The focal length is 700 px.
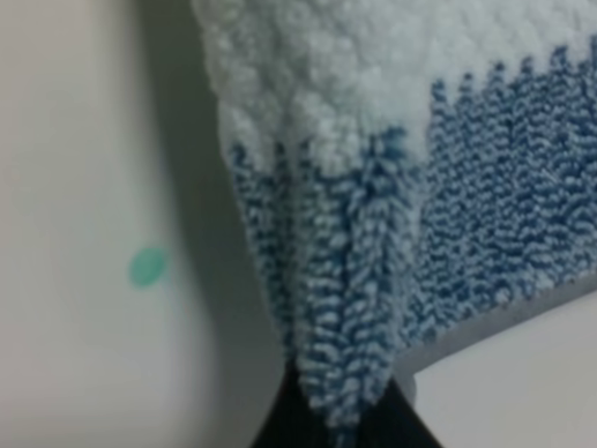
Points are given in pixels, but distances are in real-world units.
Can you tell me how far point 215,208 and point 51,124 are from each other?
33 millimetres

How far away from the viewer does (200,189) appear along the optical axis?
0.137 metres

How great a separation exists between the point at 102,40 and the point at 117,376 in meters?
0.064

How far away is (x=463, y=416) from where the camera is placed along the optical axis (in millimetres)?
172

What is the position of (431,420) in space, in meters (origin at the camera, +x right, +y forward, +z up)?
(0.032, 0.169, -0.047)

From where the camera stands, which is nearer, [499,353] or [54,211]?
[54,211]

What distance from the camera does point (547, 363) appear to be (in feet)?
0.582

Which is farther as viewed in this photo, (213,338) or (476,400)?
(476,400)

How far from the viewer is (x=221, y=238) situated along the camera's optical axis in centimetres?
14.1

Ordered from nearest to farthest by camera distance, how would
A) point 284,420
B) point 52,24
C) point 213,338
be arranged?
point 284,420
point 52,24
point 213,338

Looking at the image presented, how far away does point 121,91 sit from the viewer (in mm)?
128

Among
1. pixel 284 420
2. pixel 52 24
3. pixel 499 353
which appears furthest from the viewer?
pixel 499 353

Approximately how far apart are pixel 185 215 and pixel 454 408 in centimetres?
8.2

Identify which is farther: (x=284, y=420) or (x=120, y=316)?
(x=120, y=316)

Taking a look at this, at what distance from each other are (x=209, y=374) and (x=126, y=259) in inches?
1.20

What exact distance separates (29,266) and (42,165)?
1.9 centimetres

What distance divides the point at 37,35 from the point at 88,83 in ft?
0.036

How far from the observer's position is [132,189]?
0.133 m

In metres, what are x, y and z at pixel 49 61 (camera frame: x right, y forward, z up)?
(-0.043, 0.123, 0.028)

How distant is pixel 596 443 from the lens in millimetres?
189

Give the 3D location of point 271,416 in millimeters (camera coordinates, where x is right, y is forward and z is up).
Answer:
(-4, 96, -26)

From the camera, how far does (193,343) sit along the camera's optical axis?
0.143 metres

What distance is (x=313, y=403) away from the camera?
10.2cm
